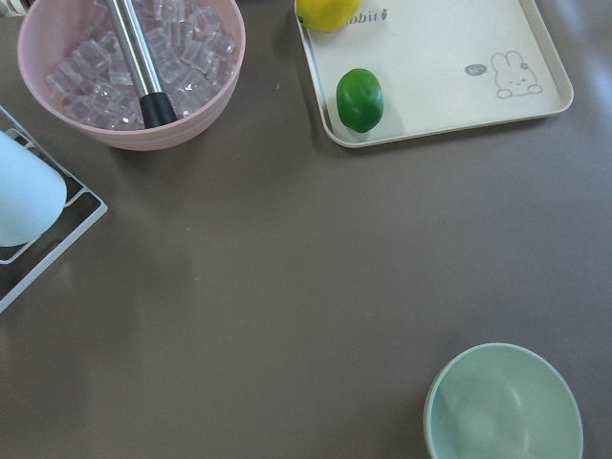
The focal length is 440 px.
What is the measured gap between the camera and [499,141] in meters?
0.511

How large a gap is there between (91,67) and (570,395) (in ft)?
1.748

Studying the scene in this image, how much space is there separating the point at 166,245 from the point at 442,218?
0.287m

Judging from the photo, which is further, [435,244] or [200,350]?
[435,244]

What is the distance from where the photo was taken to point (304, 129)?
0.492 metres

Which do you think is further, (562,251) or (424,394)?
(562,251)

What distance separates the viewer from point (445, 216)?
0.477m

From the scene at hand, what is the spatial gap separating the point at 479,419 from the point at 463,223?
195 mm

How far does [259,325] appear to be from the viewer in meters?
0.424

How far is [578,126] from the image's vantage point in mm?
527

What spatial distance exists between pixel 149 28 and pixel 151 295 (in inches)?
10.37

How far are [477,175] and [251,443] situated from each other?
361mm

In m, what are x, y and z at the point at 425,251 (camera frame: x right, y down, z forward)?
(0.123, 0.020, 0.463)

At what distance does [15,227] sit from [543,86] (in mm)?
572

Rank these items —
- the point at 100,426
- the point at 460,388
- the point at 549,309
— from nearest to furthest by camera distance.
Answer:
the point at 100,426, the point at 460,388, the point at 549,309

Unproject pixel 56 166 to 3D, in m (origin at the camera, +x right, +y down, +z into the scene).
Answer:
(-0.249, -0.065, 0.443)

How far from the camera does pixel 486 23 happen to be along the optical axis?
0.558 m

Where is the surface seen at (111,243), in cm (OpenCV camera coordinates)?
(-19.1, 1.1, 43.5)

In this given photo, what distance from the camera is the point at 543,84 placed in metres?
0.538

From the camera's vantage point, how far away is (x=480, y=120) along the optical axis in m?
0.515

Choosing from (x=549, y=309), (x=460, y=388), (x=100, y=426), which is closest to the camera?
(x=100, y=426)

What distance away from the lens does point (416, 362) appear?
1.405 feet

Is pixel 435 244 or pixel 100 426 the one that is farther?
pixel 435 244
